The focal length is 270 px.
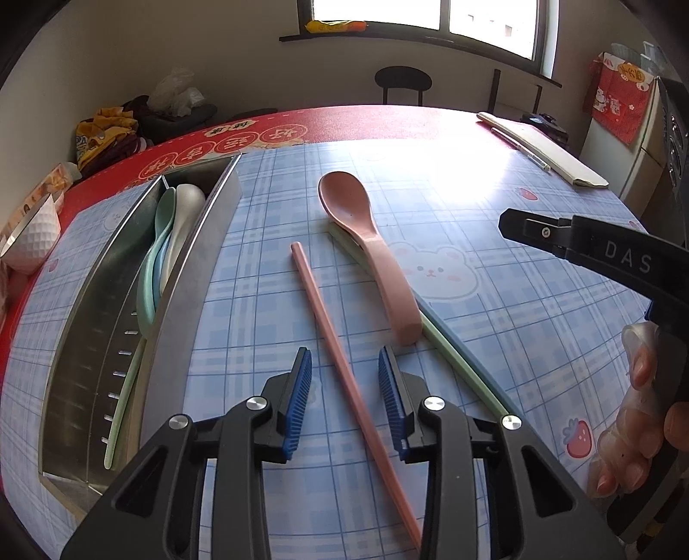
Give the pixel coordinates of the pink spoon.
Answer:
(370, 246)

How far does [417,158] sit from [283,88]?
0.988m

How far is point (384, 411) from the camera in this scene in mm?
114

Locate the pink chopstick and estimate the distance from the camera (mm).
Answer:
[327, 328], 140 mm

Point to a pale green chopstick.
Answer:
(123,401)

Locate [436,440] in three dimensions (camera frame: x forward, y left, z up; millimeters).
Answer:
(64, -27, -44)

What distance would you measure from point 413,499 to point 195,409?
0.379ft

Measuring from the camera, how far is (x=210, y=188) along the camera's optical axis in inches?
8.73

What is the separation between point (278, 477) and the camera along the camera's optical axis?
95 mm

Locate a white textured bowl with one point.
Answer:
(37, 239)

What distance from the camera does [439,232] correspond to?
0.190 meters

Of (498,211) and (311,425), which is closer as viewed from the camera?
(311,425)

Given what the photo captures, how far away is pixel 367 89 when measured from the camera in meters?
0.934

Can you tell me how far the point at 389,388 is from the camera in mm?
96

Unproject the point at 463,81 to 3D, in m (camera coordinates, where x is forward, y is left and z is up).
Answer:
(0.904, -0.589, 1.004)

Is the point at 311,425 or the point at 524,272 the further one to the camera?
the point at 524,272

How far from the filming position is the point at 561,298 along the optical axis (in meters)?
0.147

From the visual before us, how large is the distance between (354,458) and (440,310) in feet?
0.309

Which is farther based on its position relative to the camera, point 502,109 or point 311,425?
point 502,109

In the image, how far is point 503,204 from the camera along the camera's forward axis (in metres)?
0.216

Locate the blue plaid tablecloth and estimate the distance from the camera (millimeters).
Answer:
[495,345], 131 millimeters

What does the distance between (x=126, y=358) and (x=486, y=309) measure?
235 mm

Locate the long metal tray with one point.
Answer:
[91,328]
